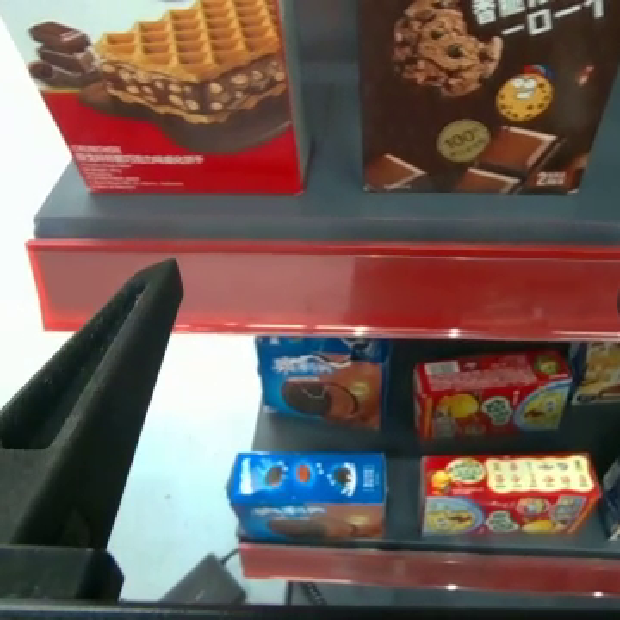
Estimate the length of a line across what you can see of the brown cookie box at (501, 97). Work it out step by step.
Physical size ~ 9.1 cm
Edges: (360, 97), (608, 97)
Apparent size = 608 - 360 = 248 px
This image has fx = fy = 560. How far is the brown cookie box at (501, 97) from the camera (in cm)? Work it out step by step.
Depth = focal length * physical size / apparent size = 560 * 9.1 / 248 = 20.5 cm
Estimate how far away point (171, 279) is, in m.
0.12
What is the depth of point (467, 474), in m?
0.49
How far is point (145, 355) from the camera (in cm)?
10.7
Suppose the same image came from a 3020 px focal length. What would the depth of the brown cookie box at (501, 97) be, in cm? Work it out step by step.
Depth = focal length * physical size / apparent size = 3020 * 9.1 / 248 = 110.8 cm
